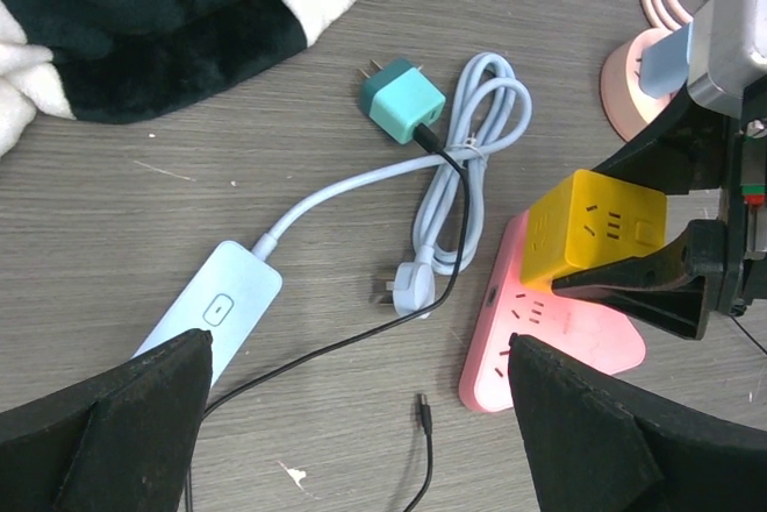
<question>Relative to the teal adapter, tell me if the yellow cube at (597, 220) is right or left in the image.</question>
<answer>Right.</answer>
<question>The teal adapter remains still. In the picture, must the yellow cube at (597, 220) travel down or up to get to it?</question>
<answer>Up.</answer>
